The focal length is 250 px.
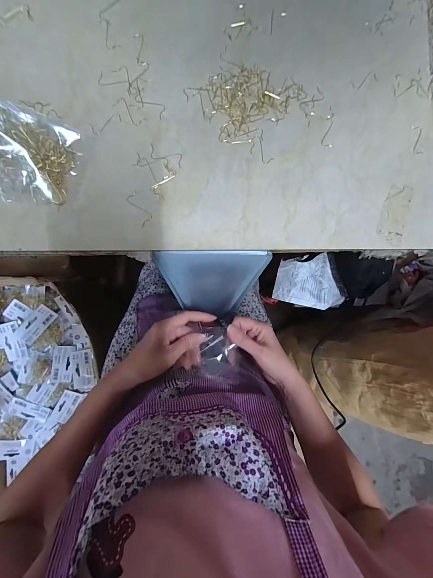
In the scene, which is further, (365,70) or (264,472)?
(365,70)

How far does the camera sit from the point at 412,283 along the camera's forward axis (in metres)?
0.566

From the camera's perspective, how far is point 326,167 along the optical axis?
31.5 centimetres

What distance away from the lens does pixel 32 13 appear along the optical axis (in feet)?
0.932

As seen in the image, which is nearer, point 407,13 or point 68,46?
point 68,46

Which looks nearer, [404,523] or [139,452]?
[139,452]

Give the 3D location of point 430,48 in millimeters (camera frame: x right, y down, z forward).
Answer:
(286, -321, 334)

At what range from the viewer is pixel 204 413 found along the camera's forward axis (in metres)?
0.265

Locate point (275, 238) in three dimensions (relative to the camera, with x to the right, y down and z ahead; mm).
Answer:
(72, -62, 307)

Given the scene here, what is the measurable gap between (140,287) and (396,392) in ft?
1.806

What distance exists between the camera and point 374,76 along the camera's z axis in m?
0.324

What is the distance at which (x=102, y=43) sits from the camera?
0.290m

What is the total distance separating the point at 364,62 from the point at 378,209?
19.3cm

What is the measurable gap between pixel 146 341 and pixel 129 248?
0.120 m

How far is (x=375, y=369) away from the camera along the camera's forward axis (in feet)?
1.668

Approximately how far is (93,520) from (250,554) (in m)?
0.110

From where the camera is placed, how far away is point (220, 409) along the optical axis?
271mm

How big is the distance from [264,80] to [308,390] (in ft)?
1.342

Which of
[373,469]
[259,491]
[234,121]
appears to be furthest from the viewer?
[373,469]

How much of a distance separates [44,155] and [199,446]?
33.7cm

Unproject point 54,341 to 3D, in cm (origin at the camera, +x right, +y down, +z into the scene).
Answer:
(-44.0, 14.1, 67.6)

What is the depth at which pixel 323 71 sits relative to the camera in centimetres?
32.0

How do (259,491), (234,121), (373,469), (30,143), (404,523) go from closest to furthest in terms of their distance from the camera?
(259,491), (404,523), (30,143), (234,121), (373,469)
